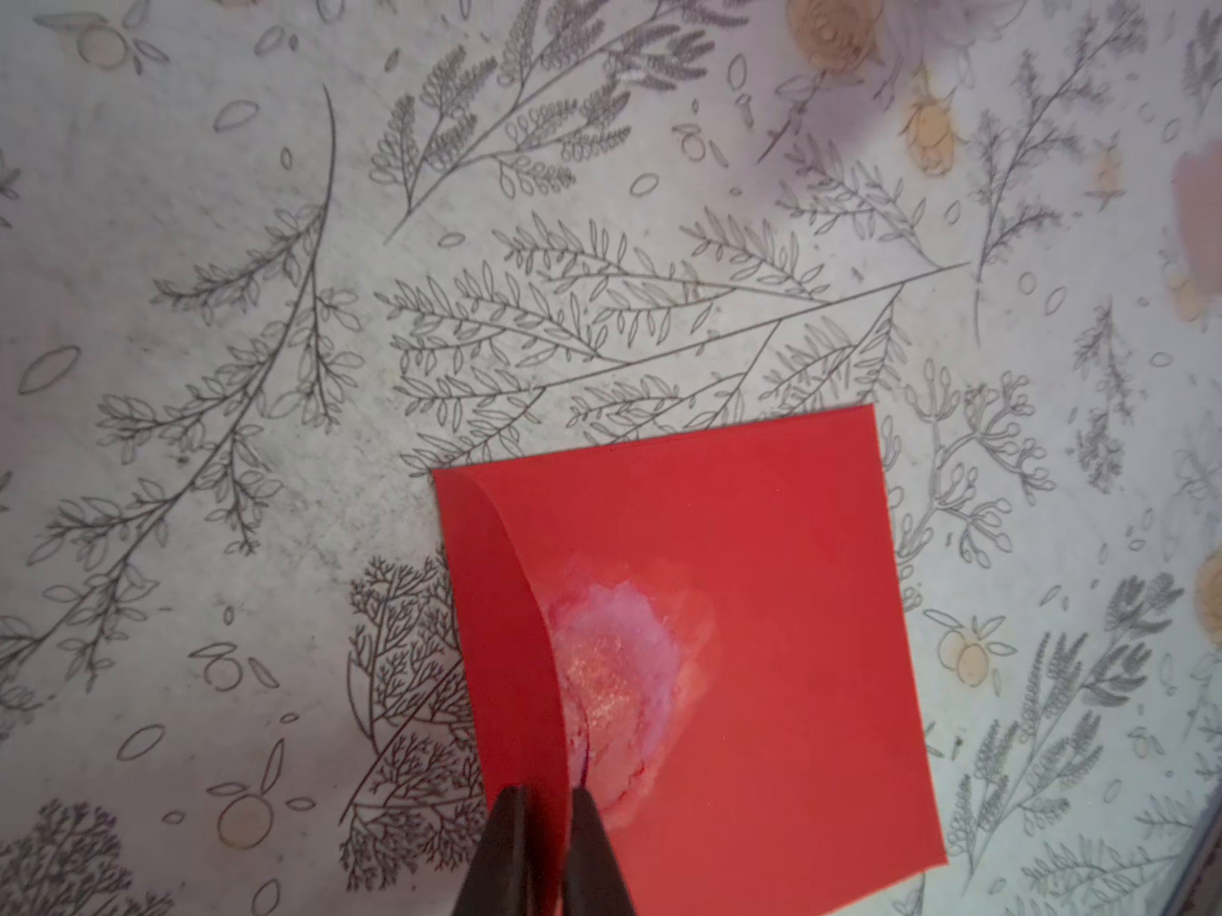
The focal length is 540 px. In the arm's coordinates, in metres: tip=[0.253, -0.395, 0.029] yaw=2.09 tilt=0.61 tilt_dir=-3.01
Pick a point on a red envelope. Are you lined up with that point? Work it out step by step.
Red envelope: at (677, 588)
Spot straight below the gripper: (539, 769)
Gap right in the image ≈ 0.028 m
Gap up in the image ≈ 0.035 m
Image right, in the arm's axes = (cos(yaw), sin(yaw)) = (cos(2.09), sin(2.09)) = (-0.496, 0.868)
Image up, in the arm's axes = (-sin(yaw), cos(yaw)) = (-0.868, -0.496)
Move = gap right · image right + gap up · image up = 0.028 · (-0.496, 0.868) + 0.035 · (-0.868, -0.496) = (-0.044, 0.007) m
Goal = tip + move = (0.253, -0.395) + (-0.044, 0.007) = (0.209, -0.388) m
Distance to move = √((-0.044)² + 0.007²) = 0.045 m
Lined up (within 0.02 m)? 0.045 ≥ 0.02, so no
